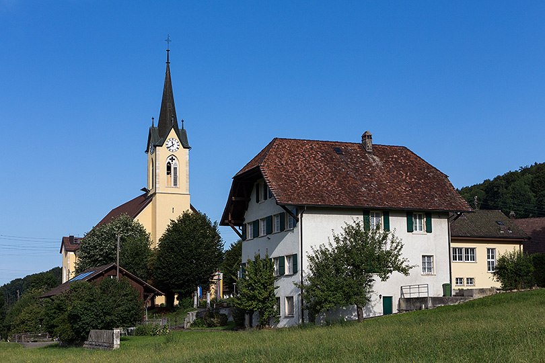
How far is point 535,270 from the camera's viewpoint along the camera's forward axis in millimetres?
46938

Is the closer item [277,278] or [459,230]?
[277,278]

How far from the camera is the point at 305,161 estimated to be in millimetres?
42375

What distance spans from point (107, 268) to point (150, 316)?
15248mm

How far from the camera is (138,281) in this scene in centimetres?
5231

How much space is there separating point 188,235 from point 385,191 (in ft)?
105

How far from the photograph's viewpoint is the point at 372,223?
132ft

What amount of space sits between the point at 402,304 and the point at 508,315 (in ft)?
47.2

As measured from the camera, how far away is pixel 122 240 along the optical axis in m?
76.7

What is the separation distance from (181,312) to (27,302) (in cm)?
2352

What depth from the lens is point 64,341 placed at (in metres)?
42.2

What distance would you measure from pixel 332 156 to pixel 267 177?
6.04 meters

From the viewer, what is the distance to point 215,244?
2763 inches

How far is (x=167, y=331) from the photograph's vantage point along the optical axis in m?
43.2

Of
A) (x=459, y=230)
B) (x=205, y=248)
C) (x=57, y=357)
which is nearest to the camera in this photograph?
(x=57, y=357)

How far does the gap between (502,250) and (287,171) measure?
63.9 ft

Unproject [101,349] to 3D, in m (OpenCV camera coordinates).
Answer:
(-8.98, 8.84, 35.50)

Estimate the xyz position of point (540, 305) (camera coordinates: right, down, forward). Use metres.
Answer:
(11.94, 5.53, 30.14)

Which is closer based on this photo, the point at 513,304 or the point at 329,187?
the point at 513,304

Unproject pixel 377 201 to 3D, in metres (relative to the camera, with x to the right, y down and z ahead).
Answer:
(6.27, 1.18, 40.31)

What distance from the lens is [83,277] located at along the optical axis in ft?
166

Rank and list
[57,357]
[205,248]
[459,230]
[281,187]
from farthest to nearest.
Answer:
[205,248] > [459,230] > [281,187] > [57,357]
